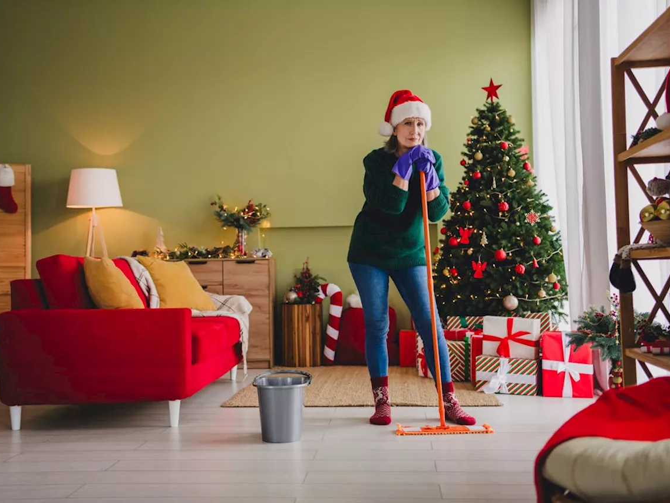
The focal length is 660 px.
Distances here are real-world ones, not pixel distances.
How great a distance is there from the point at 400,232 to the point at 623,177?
3.05 ft

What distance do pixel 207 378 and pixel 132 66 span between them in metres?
3.48

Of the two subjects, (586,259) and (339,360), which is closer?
(586,259)

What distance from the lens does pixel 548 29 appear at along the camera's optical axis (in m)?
4.97

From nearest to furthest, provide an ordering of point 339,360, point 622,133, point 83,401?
point 622,133
point 83,401
point 339,360

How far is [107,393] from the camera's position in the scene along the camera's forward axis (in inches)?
119

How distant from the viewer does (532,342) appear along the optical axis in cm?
390

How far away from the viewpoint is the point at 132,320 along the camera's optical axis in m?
3.04

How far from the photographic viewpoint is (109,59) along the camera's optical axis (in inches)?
230

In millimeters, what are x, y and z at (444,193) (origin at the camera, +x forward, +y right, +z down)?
(3019, 496, -264)

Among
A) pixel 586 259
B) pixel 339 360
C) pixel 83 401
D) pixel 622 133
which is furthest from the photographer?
pixel 339 360

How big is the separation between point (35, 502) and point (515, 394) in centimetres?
267

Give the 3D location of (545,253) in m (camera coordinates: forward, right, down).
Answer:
(4.27, 1.34, 0.02)

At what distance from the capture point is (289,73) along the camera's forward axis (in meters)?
5.72

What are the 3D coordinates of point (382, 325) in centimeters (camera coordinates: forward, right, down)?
(304, 21, 34)

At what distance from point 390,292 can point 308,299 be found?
0.76 m

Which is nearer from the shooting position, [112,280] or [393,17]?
[112,280]

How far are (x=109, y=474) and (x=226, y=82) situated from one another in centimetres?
413

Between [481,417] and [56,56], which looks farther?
[56,56]

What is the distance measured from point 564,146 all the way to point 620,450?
11.9 ft

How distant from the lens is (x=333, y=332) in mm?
5278

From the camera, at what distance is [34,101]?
5.88 m

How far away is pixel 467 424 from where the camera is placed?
2.92 m
